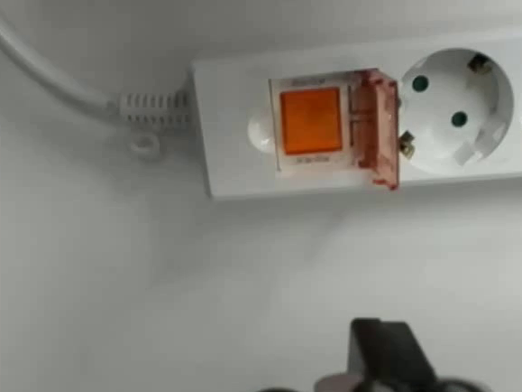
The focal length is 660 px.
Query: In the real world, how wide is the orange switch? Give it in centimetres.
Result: 2.1
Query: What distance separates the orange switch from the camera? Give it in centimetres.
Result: 22.9
